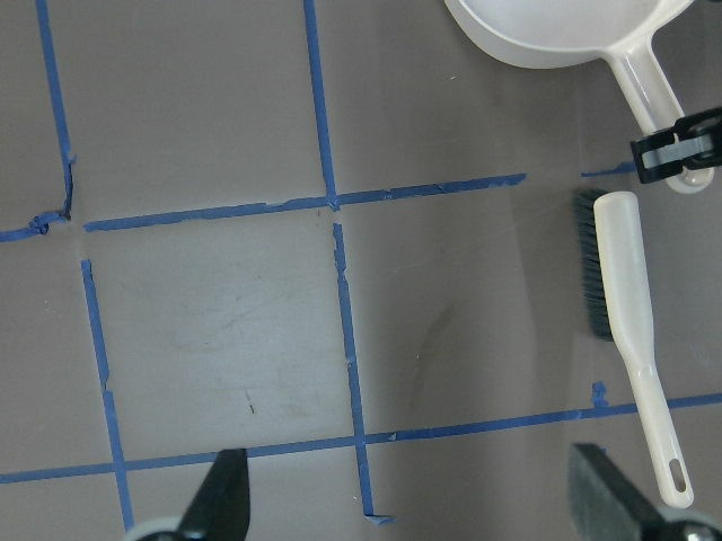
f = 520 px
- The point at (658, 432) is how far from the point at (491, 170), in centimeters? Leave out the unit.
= 26.9
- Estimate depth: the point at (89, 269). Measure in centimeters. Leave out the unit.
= 49.7
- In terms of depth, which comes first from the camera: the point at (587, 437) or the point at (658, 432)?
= point at (658, 432)
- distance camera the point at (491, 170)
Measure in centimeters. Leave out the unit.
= 49.4
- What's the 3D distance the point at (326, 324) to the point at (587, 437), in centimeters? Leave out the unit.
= 28.6
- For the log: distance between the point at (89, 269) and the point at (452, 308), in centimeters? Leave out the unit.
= 34.9
